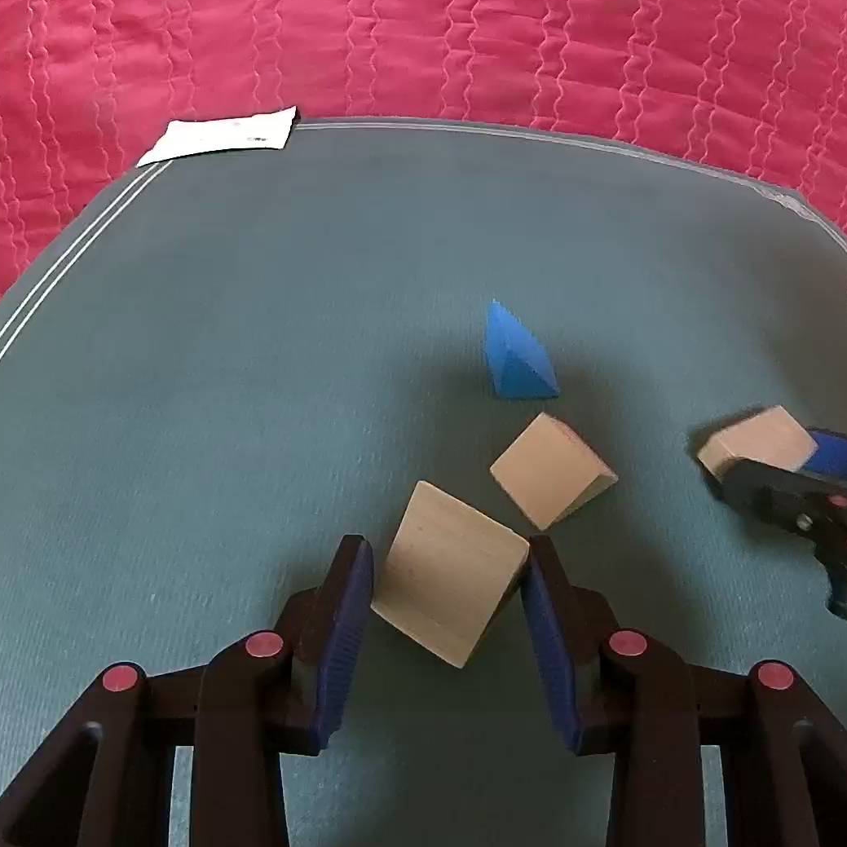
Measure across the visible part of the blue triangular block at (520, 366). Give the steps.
True size ≈ 3.7 cm
Edge pixels: (506, 308), (528, 399)
Apparent size = √((528 - 506)² + (399 - 308)²) = 94 px
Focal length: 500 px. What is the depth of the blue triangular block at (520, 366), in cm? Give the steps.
Distance = focal length × true size / apparent size = 500 × 3.7 / 94 = 19.7 cm
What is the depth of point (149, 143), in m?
0.43
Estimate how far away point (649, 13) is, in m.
0.38
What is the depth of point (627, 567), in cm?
15.1
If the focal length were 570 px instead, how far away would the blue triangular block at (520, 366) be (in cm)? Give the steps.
Distance = focal length × true size / apparent size = 570 × 3.7 / 94 = 22.4 cm
